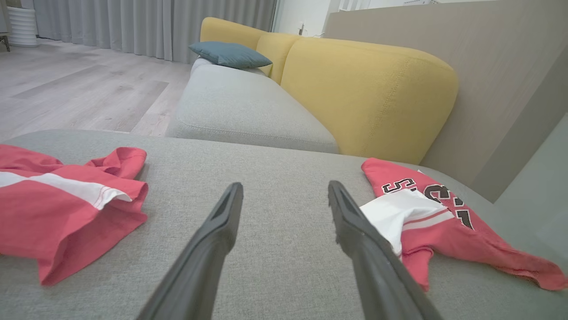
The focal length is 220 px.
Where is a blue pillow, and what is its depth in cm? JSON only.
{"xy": [229, 54], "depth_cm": 153.8}
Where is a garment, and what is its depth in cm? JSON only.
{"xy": [72, 205], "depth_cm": 18.0}
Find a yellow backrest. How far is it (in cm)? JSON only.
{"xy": [375, 89], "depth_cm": 68.2}
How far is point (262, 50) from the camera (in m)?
2.233
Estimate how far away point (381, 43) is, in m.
1.114
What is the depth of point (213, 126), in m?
0.607
